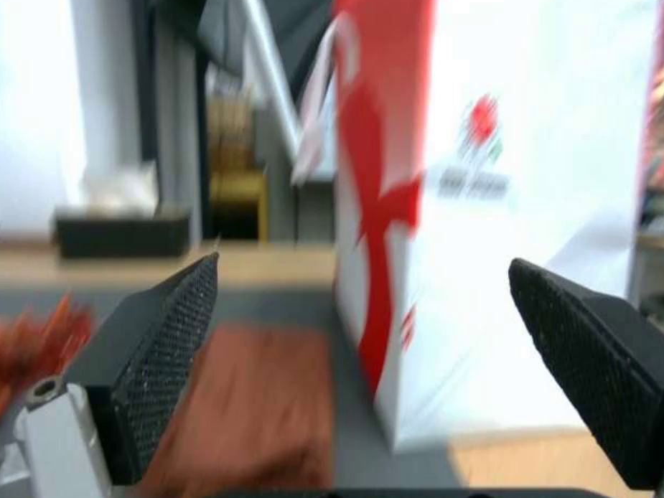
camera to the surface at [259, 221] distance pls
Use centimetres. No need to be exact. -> 261 centimetres.
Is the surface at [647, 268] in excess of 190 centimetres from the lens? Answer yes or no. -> No.
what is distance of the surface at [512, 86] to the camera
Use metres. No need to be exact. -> 0.24 metres.
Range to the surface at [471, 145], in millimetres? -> 240 millimetres.
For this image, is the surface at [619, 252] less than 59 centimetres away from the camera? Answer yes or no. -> Yes.
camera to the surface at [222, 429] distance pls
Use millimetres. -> 241 millimetres.
